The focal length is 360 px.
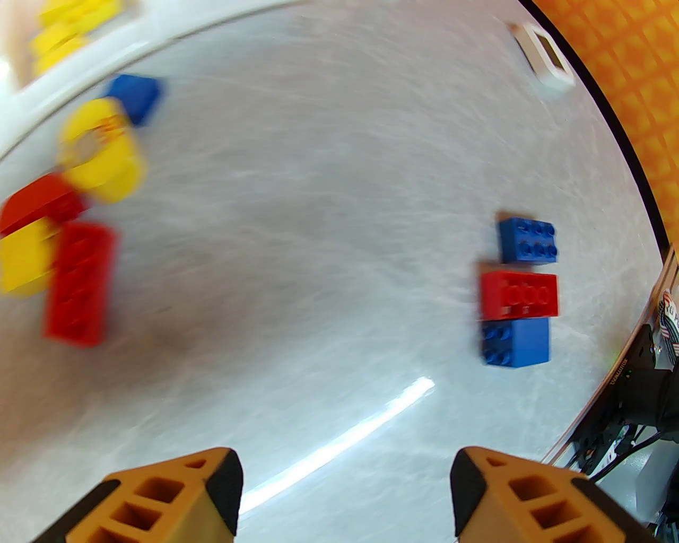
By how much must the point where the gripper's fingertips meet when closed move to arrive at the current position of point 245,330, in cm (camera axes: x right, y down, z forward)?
(-4.5, -2.0, 9.9)

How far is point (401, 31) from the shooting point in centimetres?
24.6

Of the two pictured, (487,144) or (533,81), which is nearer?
(487,144)

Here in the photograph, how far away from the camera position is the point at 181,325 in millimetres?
181

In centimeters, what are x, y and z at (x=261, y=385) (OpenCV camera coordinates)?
(-4.2, 5.6, 19.0)

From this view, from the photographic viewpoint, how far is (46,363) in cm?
15.3

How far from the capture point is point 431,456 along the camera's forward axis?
0.213 m

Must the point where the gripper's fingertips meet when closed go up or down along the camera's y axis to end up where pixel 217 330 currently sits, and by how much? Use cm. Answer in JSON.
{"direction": "up", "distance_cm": 2.0}

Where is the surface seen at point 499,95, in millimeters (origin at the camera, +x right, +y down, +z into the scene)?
(150, -175, 267)

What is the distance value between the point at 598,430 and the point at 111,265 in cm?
42.6

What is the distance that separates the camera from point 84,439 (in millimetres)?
155

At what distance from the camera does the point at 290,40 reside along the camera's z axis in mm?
216

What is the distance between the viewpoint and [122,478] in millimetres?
61

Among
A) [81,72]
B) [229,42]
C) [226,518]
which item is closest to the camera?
[226,518]

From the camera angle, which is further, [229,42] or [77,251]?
[229,42]

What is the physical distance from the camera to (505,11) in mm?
305

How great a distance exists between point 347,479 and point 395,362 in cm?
8.0

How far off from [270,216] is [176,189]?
0.059 meters

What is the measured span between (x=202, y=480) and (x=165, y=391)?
0.127 m

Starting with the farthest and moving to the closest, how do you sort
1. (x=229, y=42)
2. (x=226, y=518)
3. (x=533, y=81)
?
(x=533, y=81) → (x=229, y=42) → (x=226, y=518)

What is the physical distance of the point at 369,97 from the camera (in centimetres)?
22.7

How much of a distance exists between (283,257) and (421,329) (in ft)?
0.314

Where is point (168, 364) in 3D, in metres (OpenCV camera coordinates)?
(-0.093, 0.044, 0.177)

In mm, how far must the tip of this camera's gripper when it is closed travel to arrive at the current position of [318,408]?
108

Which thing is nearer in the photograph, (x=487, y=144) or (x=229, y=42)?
(x=229, y=42)

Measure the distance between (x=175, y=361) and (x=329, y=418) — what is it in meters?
0.094

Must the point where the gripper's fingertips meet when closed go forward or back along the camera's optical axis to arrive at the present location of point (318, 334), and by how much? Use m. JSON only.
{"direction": "forward", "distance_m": 0.110}
